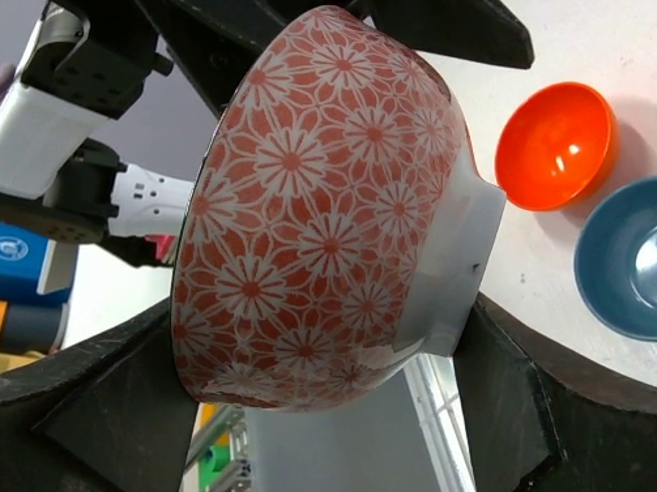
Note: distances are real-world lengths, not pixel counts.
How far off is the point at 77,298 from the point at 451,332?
228.4 cm

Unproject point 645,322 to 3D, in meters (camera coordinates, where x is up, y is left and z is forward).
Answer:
(-0.056, -0.229, 0.360)

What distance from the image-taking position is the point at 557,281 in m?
0.452

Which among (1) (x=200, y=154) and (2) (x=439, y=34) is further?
(1) (x=200, y=154)

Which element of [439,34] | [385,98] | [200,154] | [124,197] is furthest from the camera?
[200,154]

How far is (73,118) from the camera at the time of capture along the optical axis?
33.3cm

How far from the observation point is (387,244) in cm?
10.3

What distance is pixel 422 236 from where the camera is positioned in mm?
108

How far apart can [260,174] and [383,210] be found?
25mm

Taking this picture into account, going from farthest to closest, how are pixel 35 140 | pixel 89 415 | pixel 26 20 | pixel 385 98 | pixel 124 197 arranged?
1. pixel 26 20
2. pixel 124 197
3. pixel 35 140
4. pixel 385 98
5. pixel 89 415

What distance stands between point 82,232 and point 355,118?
453mm

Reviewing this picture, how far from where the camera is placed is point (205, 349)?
0.345 ft

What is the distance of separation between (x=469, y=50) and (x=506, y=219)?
374 mm

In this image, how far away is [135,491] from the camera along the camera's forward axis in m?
0.093

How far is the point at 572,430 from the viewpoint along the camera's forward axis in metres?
0.061

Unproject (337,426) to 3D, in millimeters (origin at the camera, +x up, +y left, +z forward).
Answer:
(-240, -13, 692)

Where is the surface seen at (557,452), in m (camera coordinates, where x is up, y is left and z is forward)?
(-0.026, -0.029, 0.065)

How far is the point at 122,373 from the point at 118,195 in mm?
446

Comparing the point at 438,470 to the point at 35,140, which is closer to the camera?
the point at 35,140

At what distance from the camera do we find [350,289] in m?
0.102

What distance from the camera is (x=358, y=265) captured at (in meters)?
0.101

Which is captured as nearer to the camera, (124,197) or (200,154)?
(124,197)
